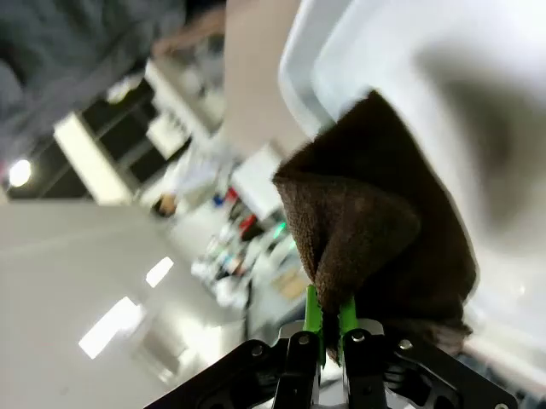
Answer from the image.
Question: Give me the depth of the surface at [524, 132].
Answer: Approximately 4.4 inches.

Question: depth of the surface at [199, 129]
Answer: Maybe 67.7 inches.

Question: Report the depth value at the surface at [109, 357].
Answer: Close to 84.1 inches.

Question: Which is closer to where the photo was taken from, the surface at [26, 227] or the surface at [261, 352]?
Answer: I'd say the surface at [261, 352].

